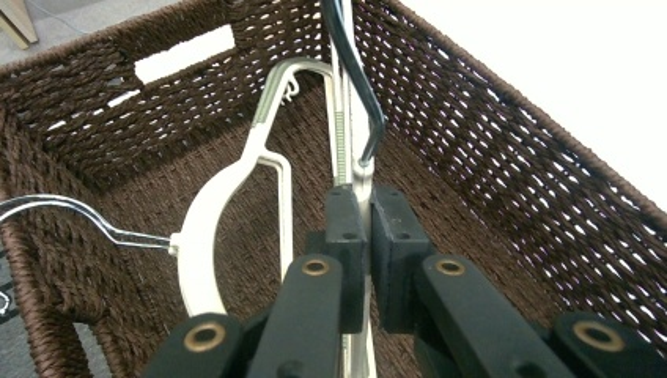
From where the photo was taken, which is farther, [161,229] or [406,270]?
[161,229]

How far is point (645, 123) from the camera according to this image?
0.340 metres

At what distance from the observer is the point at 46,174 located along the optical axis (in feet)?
0.710

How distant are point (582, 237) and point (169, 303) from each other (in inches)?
11.13

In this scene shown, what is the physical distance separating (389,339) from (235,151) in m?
0.202

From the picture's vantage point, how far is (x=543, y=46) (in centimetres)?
38.7

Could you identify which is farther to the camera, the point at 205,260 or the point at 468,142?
the point at 468,142

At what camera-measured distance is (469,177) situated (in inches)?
10.63

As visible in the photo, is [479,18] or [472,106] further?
[479,18]

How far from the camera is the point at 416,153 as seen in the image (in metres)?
0.312

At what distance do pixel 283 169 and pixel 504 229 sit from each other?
0.178m

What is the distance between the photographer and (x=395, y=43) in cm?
25.8

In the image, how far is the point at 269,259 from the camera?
0.873 feet

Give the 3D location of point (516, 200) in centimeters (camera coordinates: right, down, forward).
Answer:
(13.0, 0.8, 24.1)

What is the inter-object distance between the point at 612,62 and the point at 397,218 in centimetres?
43.7

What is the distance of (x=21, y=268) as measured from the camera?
146 mm

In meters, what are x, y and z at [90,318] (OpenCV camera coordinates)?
(-0.123, 0.065, 0.171)
